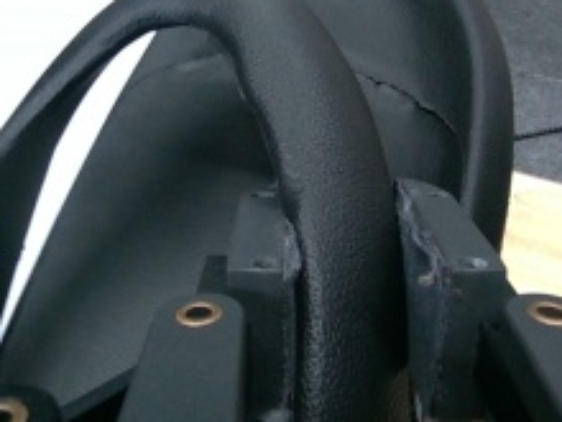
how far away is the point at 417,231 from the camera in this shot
3.3 inches
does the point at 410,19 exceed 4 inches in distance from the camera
yep
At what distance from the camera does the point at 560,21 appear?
49.3 inches
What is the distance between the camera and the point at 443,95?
5.8 inches
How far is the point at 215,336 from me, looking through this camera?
2.7 inches
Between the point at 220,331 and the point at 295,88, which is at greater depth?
the point at 295,88
